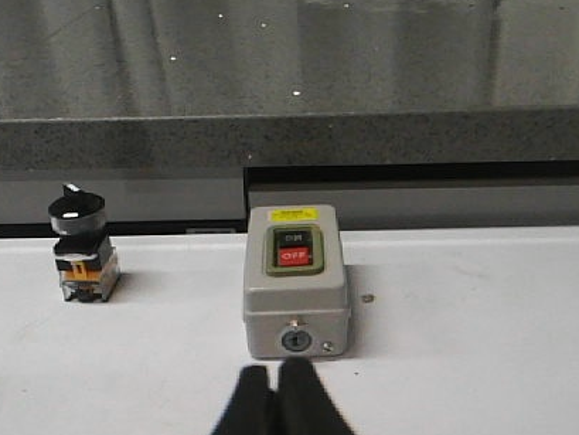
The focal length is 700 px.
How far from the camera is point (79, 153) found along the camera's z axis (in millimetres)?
497

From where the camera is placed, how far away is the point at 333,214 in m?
0.446

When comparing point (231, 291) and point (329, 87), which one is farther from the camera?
point (329, 87)

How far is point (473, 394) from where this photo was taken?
0.369 m

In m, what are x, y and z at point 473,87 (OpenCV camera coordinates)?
(0.137, -0.097, 0.527)

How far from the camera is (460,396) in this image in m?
0.369

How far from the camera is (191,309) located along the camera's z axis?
447 mm

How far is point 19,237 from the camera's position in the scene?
1.784 feet

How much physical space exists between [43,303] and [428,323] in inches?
9.79

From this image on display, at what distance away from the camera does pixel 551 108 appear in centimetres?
47.9

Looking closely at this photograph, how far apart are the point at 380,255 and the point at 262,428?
416mm

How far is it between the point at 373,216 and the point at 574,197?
0.147 m

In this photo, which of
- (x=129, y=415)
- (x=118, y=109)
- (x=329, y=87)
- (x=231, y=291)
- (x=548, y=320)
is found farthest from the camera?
(x=329, y=87)

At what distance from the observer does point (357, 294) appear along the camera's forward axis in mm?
458

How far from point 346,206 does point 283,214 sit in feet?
0.322

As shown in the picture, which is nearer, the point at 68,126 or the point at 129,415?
the point at 129,415

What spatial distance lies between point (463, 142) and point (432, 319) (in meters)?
0.134

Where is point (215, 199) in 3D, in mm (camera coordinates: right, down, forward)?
(-57, -14, 534)

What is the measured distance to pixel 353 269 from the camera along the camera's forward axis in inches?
19.03

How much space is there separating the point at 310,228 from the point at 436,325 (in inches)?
3.76

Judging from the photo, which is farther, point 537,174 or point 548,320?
point 537,174

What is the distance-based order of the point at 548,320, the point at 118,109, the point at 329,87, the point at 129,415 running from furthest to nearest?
1. the point at 329,87
2. the point at 118,109
3. the point at 548,320
4. the point at 129,415

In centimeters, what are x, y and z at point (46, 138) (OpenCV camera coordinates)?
(-17.3, -5.6, 49.2)
